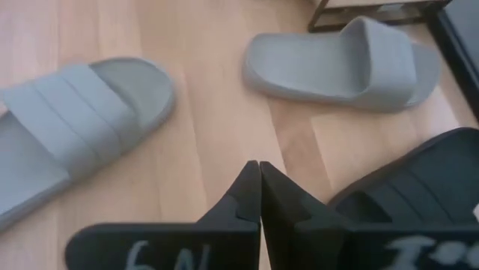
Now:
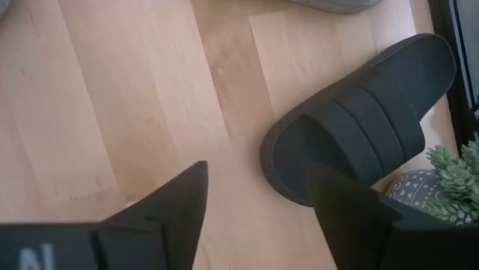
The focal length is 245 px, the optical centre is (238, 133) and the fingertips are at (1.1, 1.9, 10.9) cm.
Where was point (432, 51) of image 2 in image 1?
[475, 141]
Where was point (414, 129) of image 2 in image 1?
[465, 213]
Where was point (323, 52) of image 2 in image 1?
[372, 142]
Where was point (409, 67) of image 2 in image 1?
[453, 155]
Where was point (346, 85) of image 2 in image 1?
[394, 168]
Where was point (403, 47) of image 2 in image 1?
[443, 138]
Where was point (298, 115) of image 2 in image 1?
[353, 190]
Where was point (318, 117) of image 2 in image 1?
[370, 193]
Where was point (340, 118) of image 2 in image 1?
[390, 195]
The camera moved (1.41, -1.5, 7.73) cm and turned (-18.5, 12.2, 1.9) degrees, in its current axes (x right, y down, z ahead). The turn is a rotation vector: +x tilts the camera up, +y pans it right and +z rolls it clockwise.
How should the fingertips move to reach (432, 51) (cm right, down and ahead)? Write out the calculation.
In image 1: (475, 141)
Lens distortion: small
With the camera's turn undone = (475, 141) rotated by (18.5, -12.2, -1.9) degrees = (396, 58)
Parallax in x = 396 - 432 = -36 px
Pixels from centre = 396 - 238 = 158 px
Depth = (focal length × move right - pixels from centre × move ahead) / parallax = (245 × 1.41 - 158 × 7.73) / (-36) = (345.45 - 1221.34) / (-36) = -875.89 / (-36) = 24.3 cm
Right of the camera ≈ 19.6 cm
Down from the camera ≈ -8.3 cm
Offset = (right, down, depth) - fingertips = (19.6, -8.3, 24.3) - (1.1, 1.9, 10.9) = (18.5, -10.2, 13.4) cm
If I closed now, would that point be between the fingertips? no
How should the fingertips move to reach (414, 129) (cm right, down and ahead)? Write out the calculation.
In image 1: (465, 213)
Lens distortion: small
With the camera's turn undone = (465, 213) rotated by (18.5, -12.2, -1.9) degrees = (377, 120)
Parallax in x = 377 - 414 = -37 px
Pixels from centre = 377 - 238 = 139 px
Depth = (focal length × move right - pixels from centre × move ahead) / parallax = (245 × 1.41 - 139 × 7.73) / (-37) = (345.45 - 1074.47) / (-37) = -729.02 / (-37) = 19.7 cm
Right of the camera ≈ 14.4 cm
Down from the camera ≈ -0.3 cm
Offset = (right, down, depth) - fingertips = (14.4, -0.3, 19.7) - (1.1, 1.9, 10.9) = (13.3, -2.2, 8.8) cm
If I closed now, would that point be between the fingertips? no
